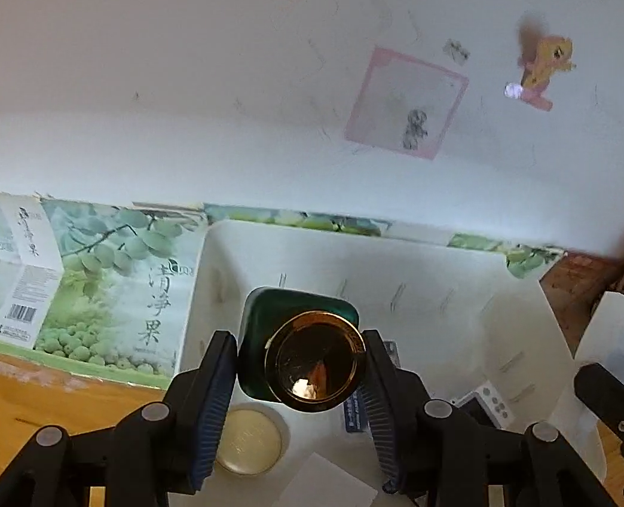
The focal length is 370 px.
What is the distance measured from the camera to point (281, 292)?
11.4 cm

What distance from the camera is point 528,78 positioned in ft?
0.692

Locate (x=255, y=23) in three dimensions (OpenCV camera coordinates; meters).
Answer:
(-0.032, -0.135, 0.184)

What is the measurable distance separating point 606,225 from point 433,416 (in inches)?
16.03

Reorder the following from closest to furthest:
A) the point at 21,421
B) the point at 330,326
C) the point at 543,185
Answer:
the point at 330,326 → the point at 21,421 → the point at 543,185

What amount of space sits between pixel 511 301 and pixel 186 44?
14.48 inches

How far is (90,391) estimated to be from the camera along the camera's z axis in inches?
9.52

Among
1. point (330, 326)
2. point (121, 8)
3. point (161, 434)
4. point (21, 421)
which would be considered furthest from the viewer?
point (21, 421)

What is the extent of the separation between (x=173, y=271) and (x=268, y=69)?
20.2cm

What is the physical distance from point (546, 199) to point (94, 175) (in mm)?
391

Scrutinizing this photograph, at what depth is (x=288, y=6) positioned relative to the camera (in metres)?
0.178

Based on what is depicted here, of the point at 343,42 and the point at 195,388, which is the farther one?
the point at 343,42

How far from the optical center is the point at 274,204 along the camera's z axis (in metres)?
0.280

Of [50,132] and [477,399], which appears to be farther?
[477,399]

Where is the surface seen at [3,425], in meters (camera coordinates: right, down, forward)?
(-0.246, 0.142, 0.193)

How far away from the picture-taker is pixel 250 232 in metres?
0.290

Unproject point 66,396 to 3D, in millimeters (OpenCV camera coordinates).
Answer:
(-196, 117, 232)

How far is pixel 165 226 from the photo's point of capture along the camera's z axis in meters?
0.280

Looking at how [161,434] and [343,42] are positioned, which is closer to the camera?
[161,434]

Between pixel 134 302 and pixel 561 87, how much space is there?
1.342ft

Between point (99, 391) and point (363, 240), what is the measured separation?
0.253 m

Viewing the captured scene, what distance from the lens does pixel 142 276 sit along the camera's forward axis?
0.322m

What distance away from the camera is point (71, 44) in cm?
17.2
